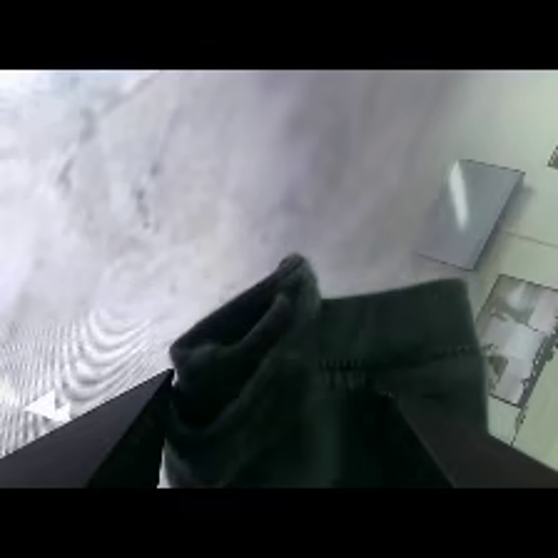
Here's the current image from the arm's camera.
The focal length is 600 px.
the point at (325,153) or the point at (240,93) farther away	The point at (325,153)
